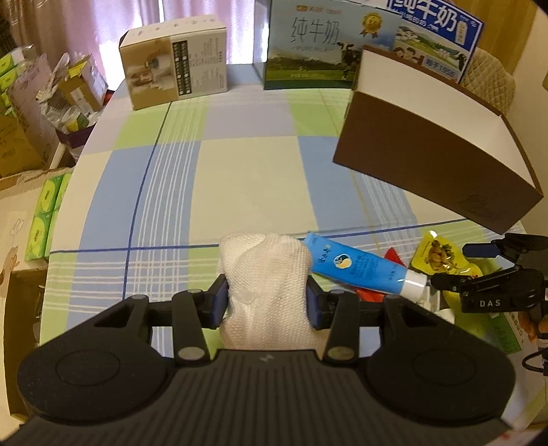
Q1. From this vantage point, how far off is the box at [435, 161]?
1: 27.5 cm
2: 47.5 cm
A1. 1

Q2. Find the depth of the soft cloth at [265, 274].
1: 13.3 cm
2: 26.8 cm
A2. 1

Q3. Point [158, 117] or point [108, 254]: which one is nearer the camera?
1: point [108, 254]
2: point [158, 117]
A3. 1

